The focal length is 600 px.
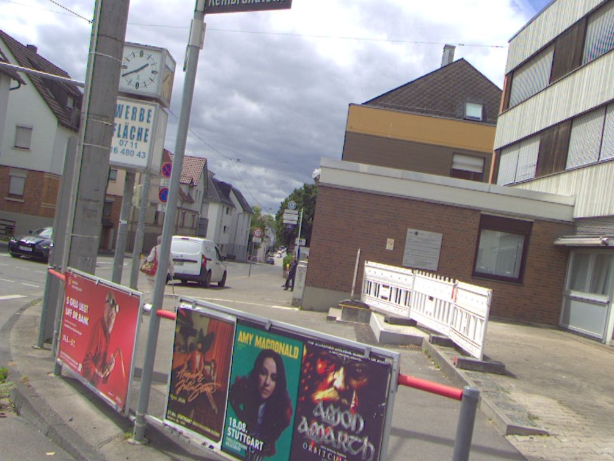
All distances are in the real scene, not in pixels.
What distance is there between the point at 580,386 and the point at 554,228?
9.46 m

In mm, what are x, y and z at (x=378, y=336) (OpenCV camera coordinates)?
(1412, 2014, 11740)

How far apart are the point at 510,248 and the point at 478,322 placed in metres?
9.18

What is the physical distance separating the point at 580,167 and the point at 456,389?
11.8m

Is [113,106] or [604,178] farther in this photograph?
[604,178]

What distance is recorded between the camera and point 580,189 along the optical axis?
1673 centimetres

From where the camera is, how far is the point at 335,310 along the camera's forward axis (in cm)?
1655

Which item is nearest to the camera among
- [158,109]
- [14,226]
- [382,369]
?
[382,369]

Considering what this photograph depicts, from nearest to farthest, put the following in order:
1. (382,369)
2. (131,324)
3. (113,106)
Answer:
(131,324), (113,106), (382,369)

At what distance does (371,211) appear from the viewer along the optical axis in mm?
17233

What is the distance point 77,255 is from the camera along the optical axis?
6.97 m

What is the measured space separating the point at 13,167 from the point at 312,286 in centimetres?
2797

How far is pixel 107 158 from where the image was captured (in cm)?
711

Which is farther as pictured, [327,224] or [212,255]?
[212,255]

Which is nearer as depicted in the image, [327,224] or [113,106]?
[113,106]

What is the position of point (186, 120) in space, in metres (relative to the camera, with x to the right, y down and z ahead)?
(-0.87, -0.77, 4.47)

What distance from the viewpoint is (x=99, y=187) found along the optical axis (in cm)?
707

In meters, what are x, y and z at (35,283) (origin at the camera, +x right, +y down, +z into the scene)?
(-7.16, 1.37, 16.16)

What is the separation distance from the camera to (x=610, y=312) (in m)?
14.4

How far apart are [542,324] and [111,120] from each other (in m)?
13.7

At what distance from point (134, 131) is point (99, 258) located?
5863 millimetres

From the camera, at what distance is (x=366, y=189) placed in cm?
1726

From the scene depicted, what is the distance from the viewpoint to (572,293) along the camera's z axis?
16366mm
